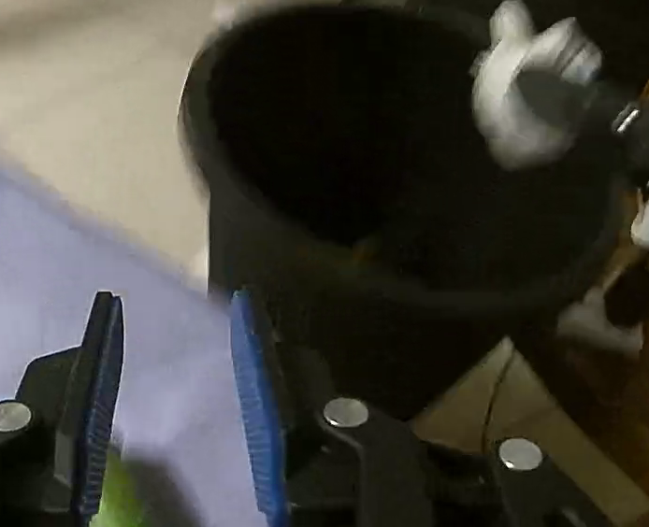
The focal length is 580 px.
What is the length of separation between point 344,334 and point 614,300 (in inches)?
16.87

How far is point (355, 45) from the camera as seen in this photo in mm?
415

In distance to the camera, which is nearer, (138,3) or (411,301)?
(411,301)

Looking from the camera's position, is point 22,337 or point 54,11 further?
point 54,11

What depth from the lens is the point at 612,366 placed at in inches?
22.31

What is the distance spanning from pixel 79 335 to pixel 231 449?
2.77 inches

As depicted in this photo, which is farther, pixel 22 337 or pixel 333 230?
pixel 333 230

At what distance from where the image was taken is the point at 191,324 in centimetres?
21.3

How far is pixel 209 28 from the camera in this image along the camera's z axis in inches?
69.67

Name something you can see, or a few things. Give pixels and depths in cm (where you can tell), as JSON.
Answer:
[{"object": "tissue", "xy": [501, 109]}, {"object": "black trash bin", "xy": [385, 291], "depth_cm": 24.2}]

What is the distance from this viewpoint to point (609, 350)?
0.57m

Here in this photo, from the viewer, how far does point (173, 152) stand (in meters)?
1.36

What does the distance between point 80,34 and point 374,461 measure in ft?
6.14

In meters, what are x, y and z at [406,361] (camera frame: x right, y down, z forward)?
(0.042, 0.048, 0.283)

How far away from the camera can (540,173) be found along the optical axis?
40.8cm

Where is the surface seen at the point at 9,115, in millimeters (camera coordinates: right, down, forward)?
(-813, -377, 1310)

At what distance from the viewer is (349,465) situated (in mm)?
78

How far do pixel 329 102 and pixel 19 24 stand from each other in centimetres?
164.8
